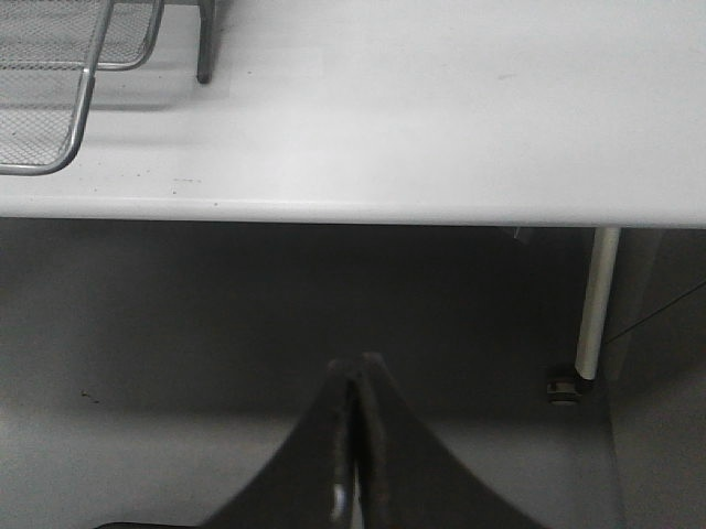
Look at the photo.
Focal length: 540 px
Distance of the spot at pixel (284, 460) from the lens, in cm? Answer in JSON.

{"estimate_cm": 7.6}

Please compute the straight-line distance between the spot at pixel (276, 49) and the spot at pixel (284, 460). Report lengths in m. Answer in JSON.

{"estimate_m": 0.424}

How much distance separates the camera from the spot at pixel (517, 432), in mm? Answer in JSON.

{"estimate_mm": 989}

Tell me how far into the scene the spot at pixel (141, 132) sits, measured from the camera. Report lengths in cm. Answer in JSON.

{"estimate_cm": 41.7}

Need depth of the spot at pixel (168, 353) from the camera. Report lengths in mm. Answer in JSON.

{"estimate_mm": 1074}

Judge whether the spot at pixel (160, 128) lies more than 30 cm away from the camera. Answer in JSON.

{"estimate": true}

